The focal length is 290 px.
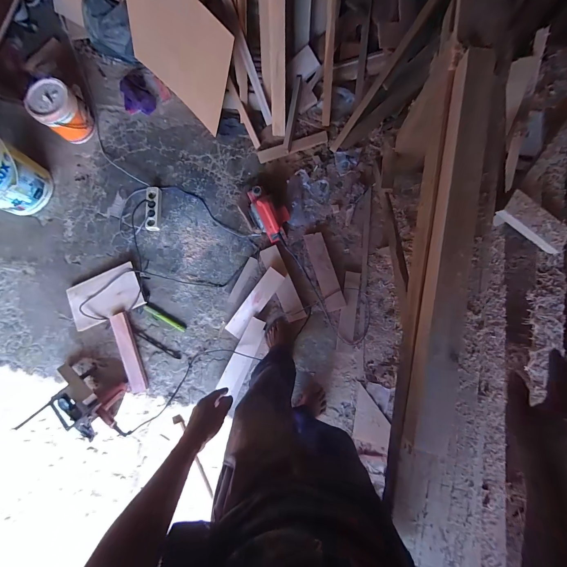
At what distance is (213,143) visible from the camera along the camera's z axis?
4.645 ft

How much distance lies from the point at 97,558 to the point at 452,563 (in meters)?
0.59

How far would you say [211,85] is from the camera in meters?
1.25

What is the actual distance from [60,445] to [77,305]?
625 millimetres

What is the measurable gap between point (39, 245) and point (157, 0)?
1192 mm

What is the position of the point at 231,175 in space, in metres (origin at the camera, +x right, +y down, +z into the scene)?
(-0.252, -0.525, 1.387)

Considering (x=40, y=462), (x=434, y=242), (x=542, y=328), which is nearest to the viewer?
(x=434, y=242)

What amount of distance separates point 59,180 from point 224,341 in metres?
1.16

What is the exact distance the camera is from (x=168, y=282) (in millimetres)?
1321

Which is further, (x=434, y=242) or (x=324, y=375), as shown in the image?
(x=324, y=375)

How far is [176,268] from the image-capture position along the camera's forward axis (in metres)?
1.33

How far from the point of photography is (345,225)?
1.32 meters

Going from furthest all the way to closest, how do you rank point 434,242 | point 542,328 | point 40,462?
point 40,462, point 542,328, point 434,242

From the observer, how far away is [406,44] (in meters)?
1.15

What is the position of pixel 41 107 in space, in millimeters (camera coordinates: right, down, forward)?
(-1070, -781, 1269)

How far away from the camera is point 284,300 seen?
1271 mm

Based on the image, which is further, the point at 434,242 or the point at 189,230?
the point at 189,230

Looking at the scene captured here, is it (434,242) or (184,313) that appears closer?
(434,242)

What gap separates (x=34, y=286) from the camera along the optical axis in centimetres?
133.4

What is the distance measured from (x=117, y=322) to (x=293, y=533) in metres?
1.20

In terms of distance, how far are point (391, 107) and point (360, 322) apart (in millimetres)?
979

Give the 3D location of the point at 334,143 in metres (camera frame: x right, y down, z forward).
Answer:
(0.240, -0.659, 1.350)

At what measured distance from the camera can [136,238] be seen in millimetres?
1313
